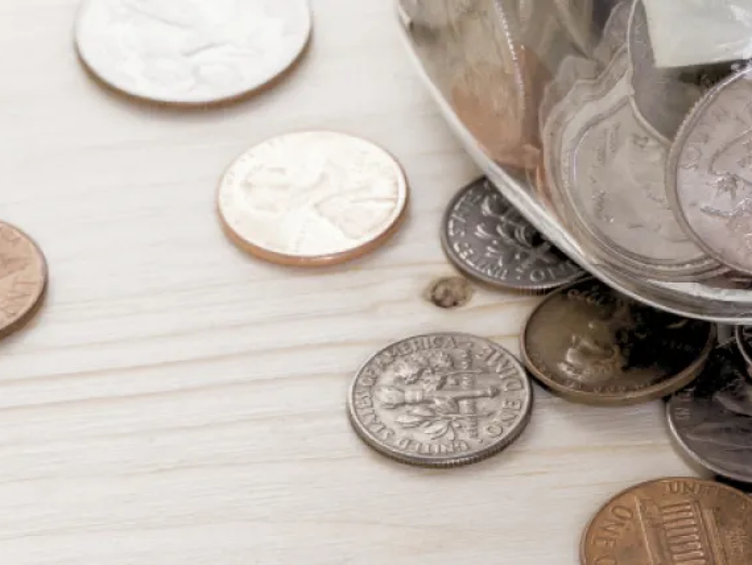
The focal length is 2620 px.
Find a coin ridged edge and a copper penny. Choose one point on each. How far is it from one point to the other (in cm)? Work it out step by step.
Coin ridged edge: pixel (453, 461), depth ≈ 25.3 cm
Copper penny: pixel (313, 198), depth ≈ 27.8 cm
Offset in the image plane ≈ 3.0 cm
Depth offset = 27.8 - 25.3 = 2.5 cm
Straight-line distance = sqrt(offset in the image plane^2 + depth offset^2) = sqrt(3.0^2 + 2.5^2) = 3.9 cm
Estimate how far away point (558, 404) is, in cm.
25.9
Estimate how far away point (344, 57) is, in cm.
29.8
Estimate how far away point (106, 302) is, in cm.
27.1
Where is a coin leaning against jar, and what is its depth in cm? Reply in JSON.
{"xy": [611, 347], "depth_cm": 26.1}
